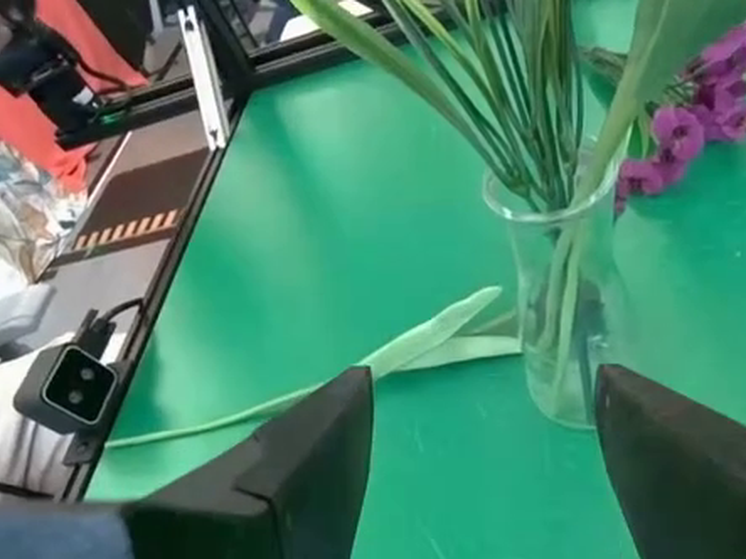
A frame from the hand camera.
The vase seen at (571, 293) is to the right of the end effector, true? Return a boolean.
True
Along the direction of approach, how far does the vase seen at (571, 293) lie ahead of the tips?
9.4 centimetres.
